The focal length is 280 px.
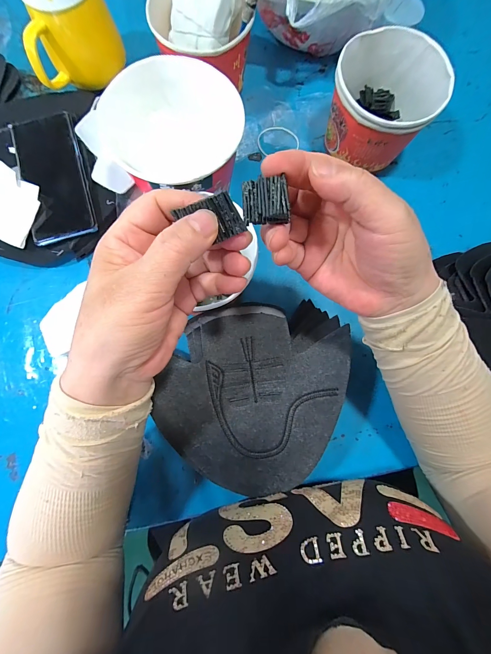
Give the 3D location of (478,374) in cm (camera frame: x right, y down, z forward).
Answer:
(18.5, 3.8, 22.0)

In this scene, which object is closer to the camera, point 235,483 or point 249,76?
point 235,483

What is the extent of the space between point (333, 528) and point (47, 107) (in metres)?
0.537

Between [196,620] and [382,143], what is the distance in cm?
44.5

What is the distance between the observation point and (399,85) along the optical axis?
13.24 inches

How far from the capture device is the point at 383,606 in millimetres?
158

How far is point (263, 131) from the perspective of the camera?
14.68 inches

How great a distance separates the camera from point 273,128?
37.4 cm

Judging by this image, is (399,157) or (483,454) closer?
(483,454)

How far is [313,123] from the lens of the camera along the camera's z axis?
379mm

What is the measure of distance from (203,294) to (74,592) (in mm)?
238

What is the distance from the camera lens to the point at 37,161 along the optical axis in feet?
1.055

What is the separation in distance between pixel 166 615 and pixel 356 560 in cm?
12.6

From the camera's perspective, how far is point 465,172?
371 mm

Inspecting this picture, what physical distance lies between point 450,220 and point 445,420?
274mm

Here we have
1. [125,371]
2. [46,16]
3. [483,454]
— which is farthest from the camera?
[46,16]

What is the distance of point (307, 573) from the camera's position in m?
0.179

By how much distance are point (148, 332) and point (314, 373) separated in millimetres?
168

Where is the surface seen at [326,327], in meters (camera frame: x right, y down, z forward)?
(0.080, 0.000, 0.275)

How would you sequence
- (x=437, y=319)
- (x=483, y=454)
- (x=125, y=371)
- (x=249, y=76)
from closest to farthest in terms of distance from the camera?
(x=125, y=371) → (x=437, y=319) → (x=483, y=454) → (x=249, y=76)

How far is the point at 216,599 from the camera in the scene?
17.5cm

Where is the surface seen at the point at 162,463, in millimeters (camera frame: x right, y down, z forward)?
(-93, 152, 309)
